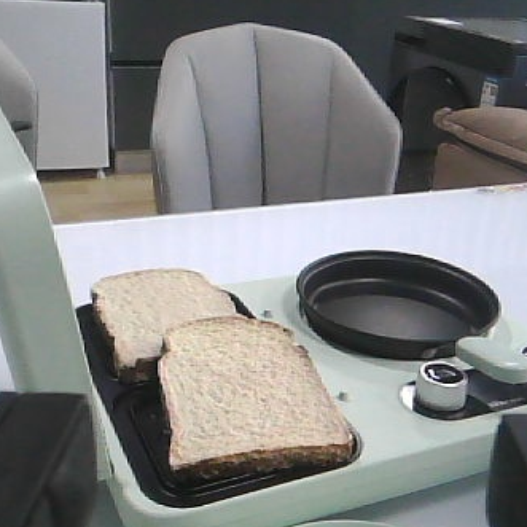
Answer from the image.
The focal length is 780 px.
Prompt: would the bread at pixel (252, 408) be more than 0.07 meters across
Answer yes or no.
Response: Yes.

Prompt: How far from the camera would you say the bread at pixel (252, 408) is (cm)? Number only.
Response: 47.8

